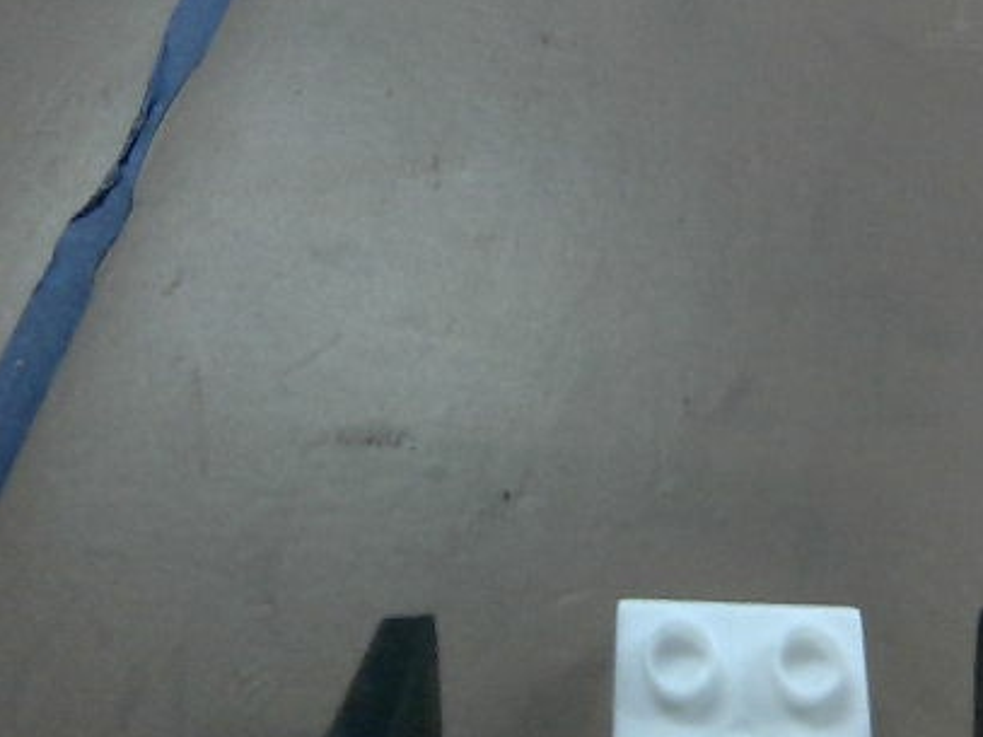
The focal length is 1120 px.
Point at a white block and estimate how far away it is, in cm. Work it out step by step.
Location: (742, 697)
Endpoints: (614, 717), (868, 717)
Span in the image = 868 - 614 = 254 px
True span ≈ 3.1 cm
Distance = focal length × true span / span in the image = 1120 × 3.1 / 254 = 13.7 cm
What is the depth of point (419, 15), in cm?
22.9
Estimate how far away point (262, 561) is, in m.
0.166
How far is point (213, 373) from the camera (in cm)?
18.3
